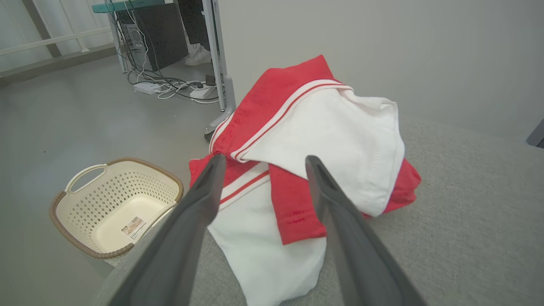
1. Roughly how far is the spot at (x=262, y=185) from the garment at (x=314, y=140) in the actual scene? Use centimetres. Format: JSON
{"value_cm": 5.9}
2. Locate the basket and estimate the distance from the camera (centimetres). Format: JSON
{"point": [114, 208], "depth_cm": 64.2}
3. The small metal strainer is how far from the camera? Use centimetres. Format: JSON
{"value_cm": null}
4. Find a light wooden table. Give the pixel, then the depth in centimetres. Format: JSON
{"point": null, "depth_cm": null}
5. If you stretched a string from the spot at (x=173, y=170) straight to the spot at (x=218, y=273), how long would it be? Use centimetres. Format: JSON
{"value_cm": 72.7}
